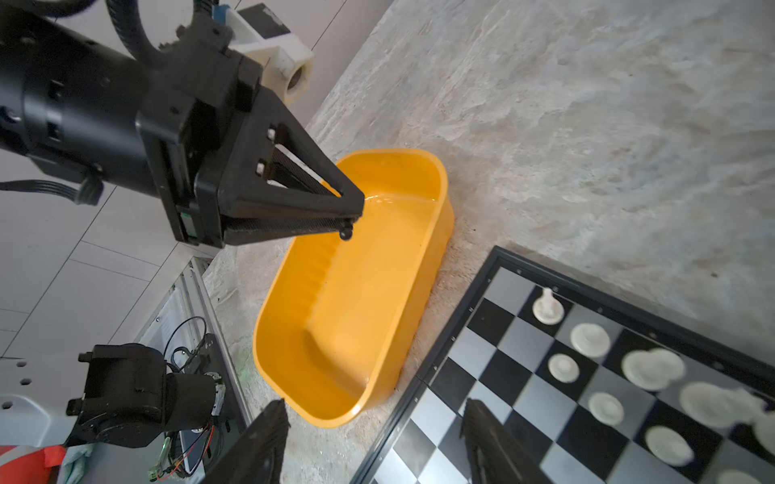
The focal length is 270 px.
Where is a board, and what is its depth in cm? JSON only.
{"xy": [491, 353], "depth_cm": 20.9}
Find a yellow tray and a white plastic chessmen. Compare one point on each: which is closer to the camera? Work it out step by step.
Yellow tray: pixel (345, 301), depth: about 32.5 cm
White plastic chessmen: pixel (668, 446), depth: about 14.5 cm
Comparison: 14.5 < 32.5
Answer: white plastic chessmen
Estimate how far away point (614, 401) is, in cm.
16.1
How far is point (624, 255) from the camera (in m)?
0.204
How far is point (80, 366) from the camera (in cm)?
27.7
